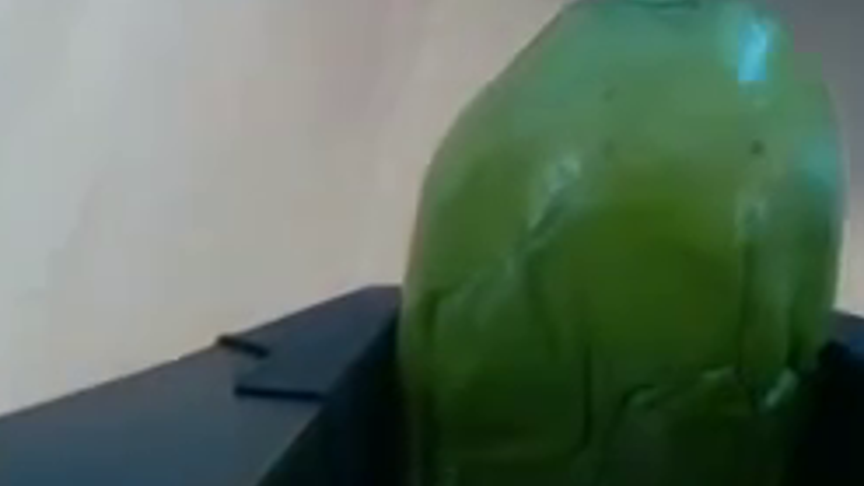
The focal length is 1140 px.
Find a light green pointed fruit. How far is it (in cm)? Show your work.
Position in the image: (624, 236)
Opposite edges: (400, 359), (803, 404)
Size in pixels = sqrt((803 - 400)^2 + (404 - 359)^2) = 406 px
Physical size ≈ 3.0 cm
Depth = focal length * physical size / size in pixels = 1140 * 3.0 / 406 = 8.4 cm
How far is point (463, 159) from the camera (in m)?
0.087
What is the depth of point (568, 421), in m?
0.084
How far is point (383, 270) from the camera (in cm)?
30.9
